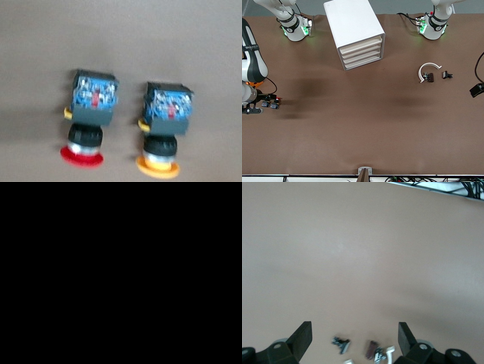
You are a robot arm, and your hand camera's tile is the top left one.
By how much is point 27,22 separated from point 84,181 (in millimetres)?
155

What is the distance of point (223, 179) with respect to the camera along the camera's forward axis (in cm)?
33.8

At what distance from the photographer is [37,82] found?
0.908ft

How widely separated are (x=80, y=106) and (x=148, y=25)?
0.09 meters

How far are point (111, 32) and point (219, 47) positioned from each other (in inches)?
3.71

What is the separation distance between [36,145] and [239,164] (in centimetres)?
19.4

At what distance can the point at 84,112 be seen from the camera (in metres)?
0.26

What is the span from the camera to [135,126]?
30.5 cm

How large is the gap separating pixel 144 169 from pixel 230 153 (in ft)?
0.30

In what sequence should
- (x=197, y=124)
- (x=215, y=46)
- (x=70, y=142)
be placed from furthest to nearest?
(x=197, y=124)
(x=215, y=46)
(x=70, y=142)

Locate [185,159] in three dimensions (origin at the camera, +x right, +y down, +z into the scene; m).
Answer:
(0.060, 0.064, 0.324)

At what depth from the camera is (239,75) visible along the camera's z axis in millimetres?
305

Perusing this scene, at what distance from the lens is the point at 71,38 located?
27.0 cm

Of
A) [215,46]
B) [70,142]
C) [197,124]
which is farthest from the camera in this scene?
[197,124]

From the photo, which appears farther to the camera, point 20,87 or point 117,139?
point 117,139

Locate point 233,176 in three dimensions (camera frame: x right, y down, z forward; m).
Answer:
(0.108, 0.083, 0.338)

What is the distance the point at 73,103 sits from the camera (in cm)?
26.2

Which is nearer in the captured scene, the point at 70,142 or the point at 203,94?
the point at 70,142

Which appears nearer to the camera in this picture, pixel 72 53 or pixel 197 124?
pixel 72 53

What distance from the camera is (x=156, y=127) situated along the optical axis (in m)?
0.28

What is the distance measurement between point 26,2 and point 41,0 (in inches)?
0.46

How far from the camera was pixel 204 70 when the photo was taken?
298 millimetres

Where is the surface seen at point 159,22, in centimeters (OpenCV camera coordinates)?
(3.1, -5.6, 27.8)
